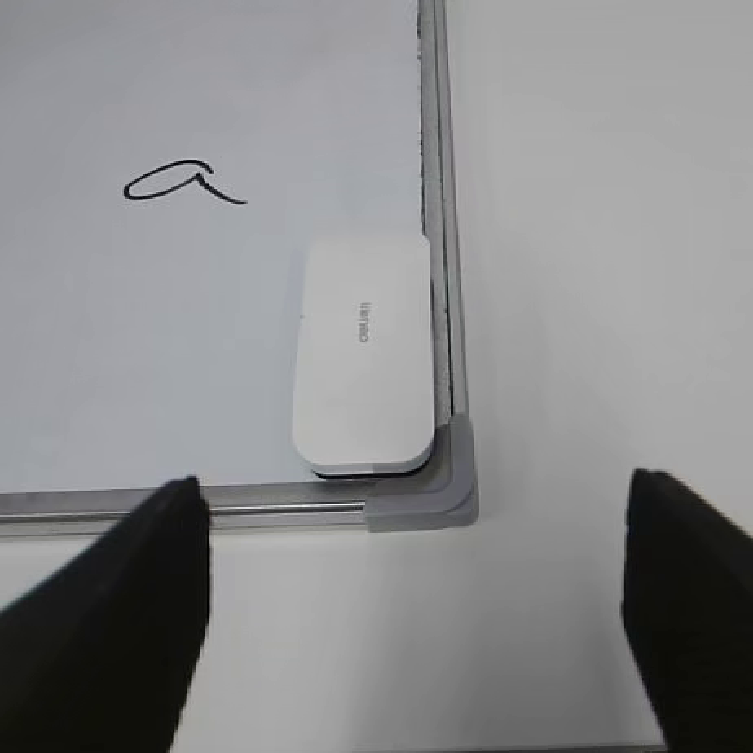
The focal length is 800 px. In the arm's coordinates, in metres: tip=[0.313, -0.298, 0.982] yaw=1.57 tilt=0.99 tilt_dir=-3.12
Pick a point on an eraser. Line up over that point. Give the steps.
Eraser: pixel (365, 352)
Where the gripper would land: (424, 733)
Error right in the picture ~ -0.023 m
Error up in the picture ~ 0.149 m
Picture right, in the arm's axes = (cos(yaw), sin(yaw)) = (cos(1.57), sin(1.57)) = (0.001, 1.000)
Picture up, in the arm's axes = (-sin(yaw), cos(yaw)) = (-1.000, 0.001)
Move = error right * picture right + error up * picture up = -0.023 * (0.001, 1.000) + 0.149 * (-1.000, 0.001) = (-0.149, -0.023) m
Target = tip + move = (0.313, -0.298) + (-0.149, -0.023) = (0.164, -0.321) m
Length of the move = sqrt((-0.149)**2 + (-0.023)**2) = 0.151 m
Lined up already (within 0.02 m)? 0.151 >= 0.02, so no
